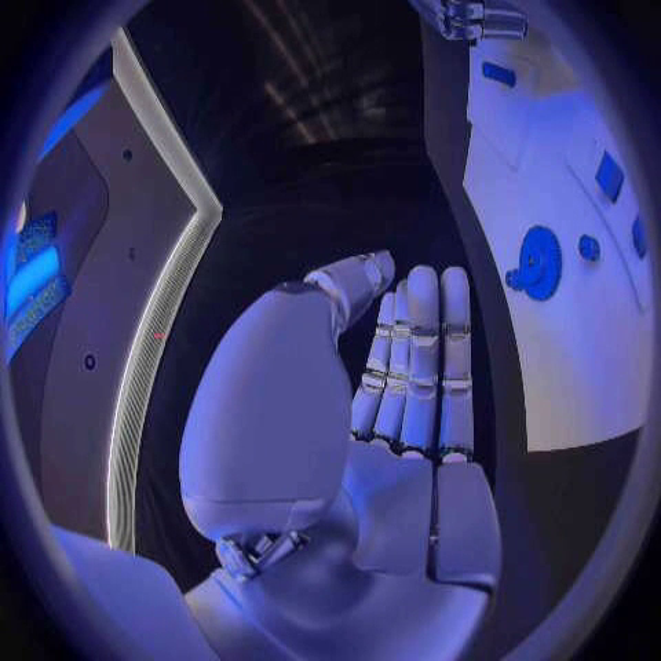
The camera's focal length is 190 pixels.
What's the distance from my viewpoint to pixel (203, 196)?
114.3 cm.
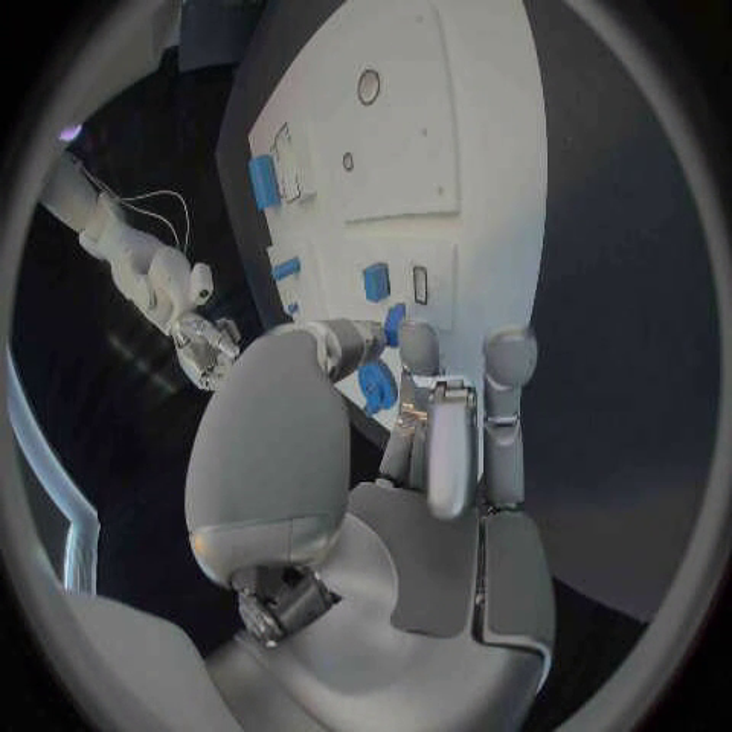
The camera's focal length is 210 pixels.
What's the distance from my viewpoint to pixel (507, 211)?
8.9 cm.
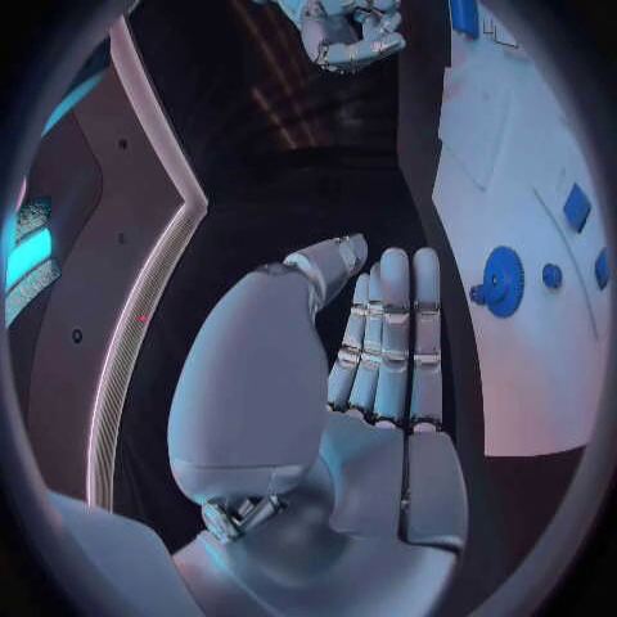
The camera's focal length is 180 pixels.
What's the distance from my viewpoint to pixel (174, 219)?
107.1 cm.
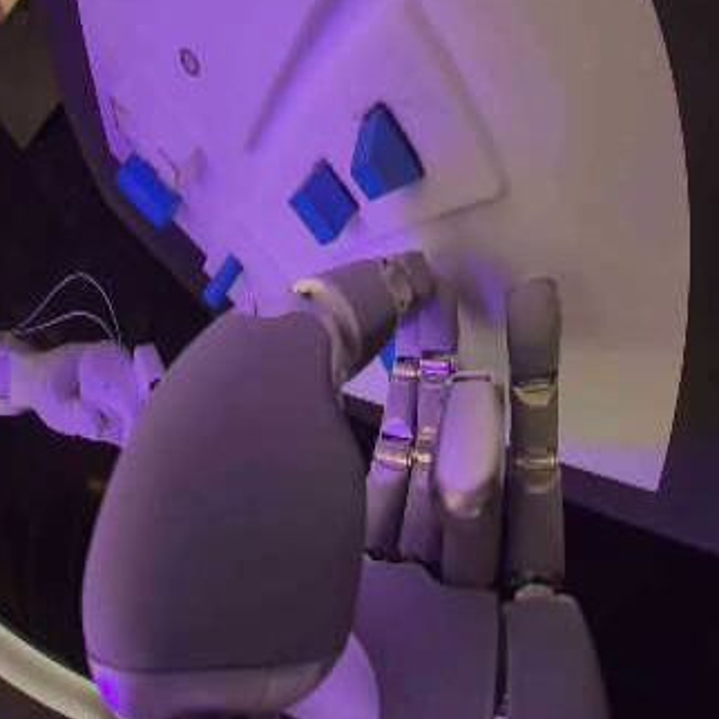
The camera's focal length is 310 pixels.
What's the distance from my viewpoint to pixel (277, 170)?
13.9 cm.
